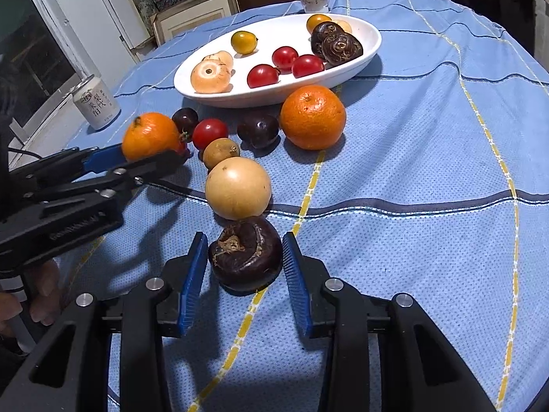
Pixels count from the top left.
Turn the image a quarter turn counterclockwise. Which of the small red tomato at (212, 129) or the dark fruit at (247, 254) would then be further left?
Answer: the small red tomato
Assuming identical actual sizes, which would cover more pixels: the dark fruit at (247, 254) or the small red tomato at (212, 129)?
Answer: the dark fruit
